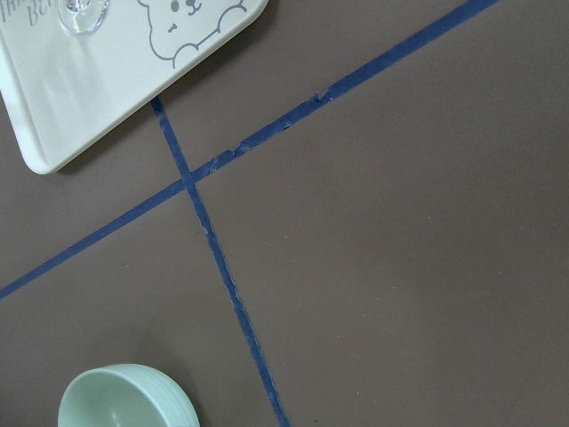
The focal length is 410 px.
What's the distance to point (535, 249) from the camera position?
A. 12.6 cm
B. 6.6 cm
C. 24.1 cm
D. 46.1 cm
C
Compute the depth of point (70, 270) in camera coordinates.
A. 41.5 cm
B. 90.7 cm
A
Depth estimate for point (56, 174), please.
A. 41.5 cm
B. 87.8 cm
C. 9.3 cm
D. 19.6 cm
A
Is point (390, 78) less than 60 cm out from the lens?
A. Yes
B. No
A
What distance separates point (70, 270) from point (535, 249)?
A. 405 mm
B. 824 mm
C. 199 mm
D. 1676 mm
A
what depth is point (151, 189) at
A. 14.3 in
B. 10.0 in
A
